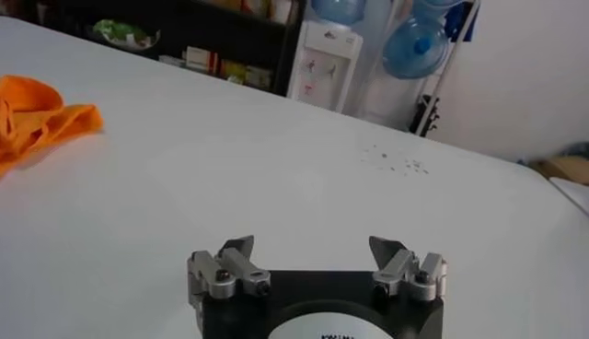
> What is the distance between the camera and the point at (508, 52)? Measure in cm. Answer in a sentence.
From the lens, the point at (508, 52) is about 162 centimeters away.
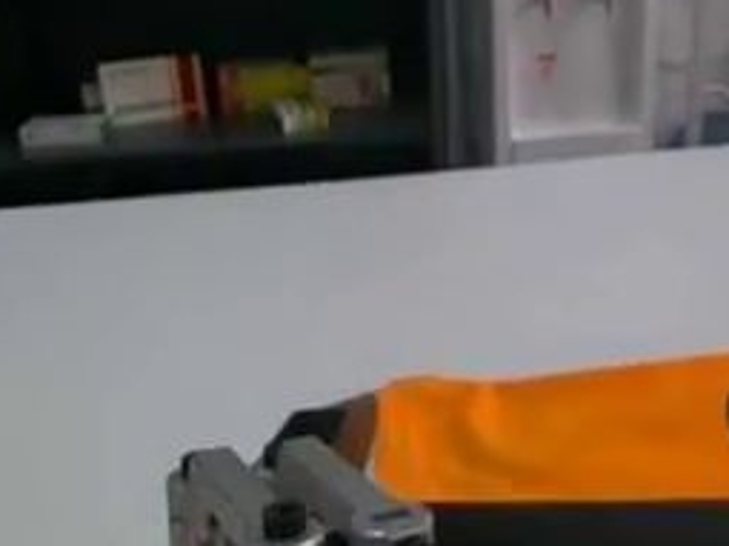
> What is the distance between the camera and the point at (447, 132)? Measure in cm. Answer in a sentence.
From the lens, the point at (447, 132) is about 175 centimeters away.
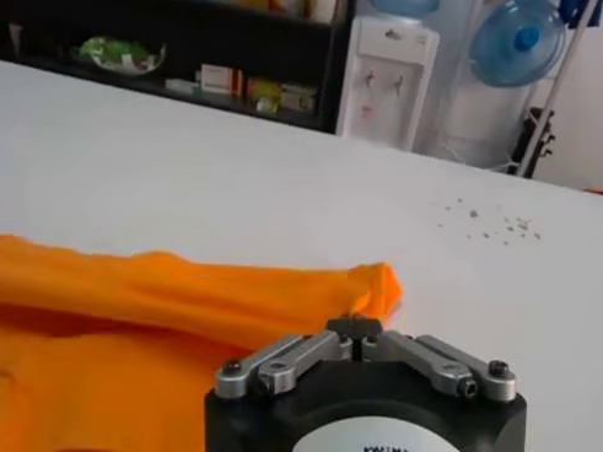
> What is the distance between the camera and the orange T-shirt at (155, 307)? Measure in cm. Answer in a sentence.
From the lens, the orange T-shirt at (155, 307) is about 27 centimeters away.
